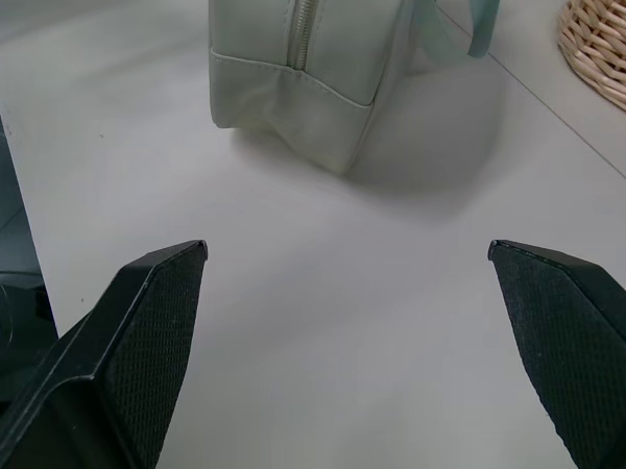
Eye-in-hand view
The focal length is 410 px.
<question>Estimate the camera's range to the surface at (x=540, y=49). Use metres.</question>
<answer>around 0.373 metres</answer>
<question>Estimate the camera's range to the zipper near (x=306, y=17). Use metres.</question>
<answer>around 0.190 metres</answer>
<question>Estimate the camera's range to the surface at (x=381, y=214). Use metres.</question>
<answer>around 0.262 metres</answer>
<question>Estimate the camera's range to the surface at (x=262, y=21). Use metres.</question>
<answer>around 0.193 metres</answer>
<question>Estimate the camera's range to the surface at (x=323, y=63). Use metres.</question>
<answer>around 0.204 metres</answer>
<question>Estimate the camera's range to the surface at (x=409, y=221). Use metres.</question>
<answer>around 0.260 metres</answer>
